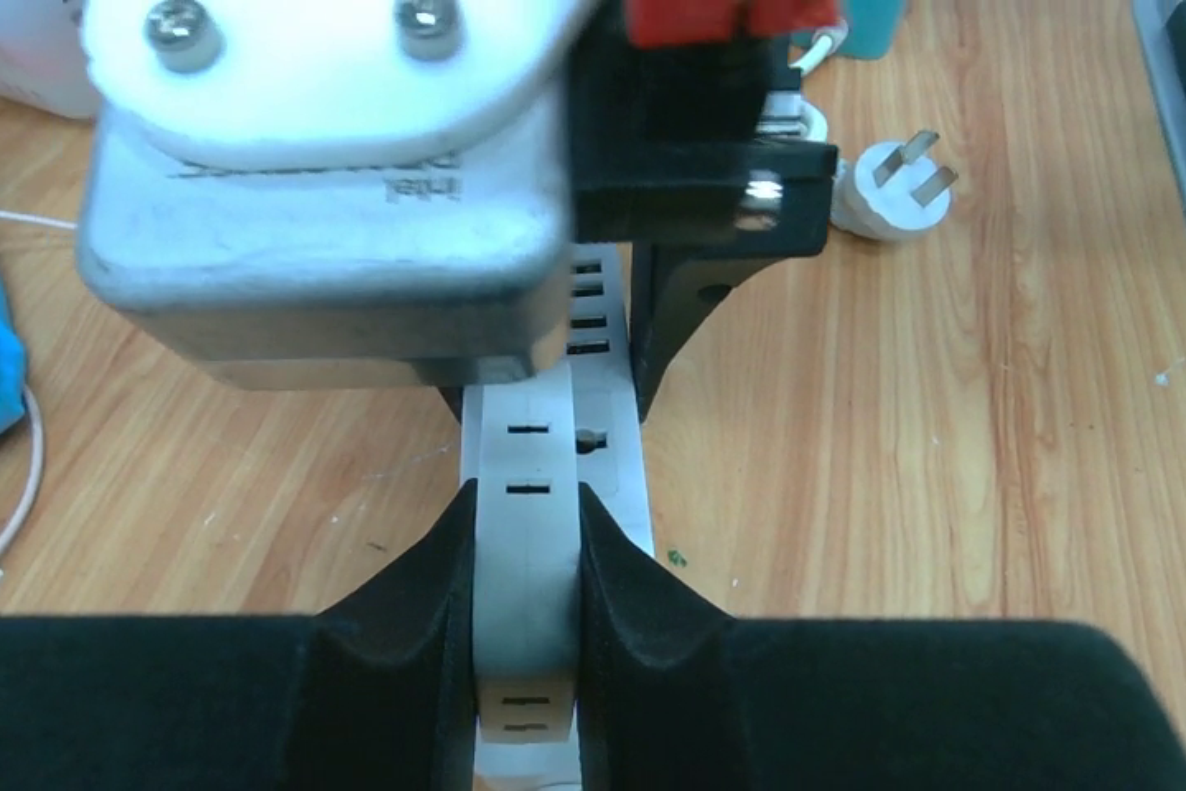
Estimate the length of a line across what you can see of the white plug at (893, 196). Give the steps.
True span ≈ 3.4 cm
Edges: (870, 149), (914, 237)
Span in pixels = √((914 − 870)² + (237 − 149)²) = 98 px
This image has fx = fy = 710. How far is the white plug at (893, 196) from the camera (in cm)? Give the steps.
Depth = focal length × true span ÷ span in pixels = 710 × 3.4 ÷ 98 = 24.6 cm
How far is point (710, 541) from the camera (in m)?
0.20
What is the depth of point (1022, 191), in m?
0.27
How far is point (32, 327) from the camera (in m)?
0.27
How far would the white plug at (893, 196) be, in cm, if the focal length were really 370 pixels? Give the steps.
Depth = focal length × true span ÷ span in pixels = 370 × 3.4 ÷ 98 = 12.8 cm
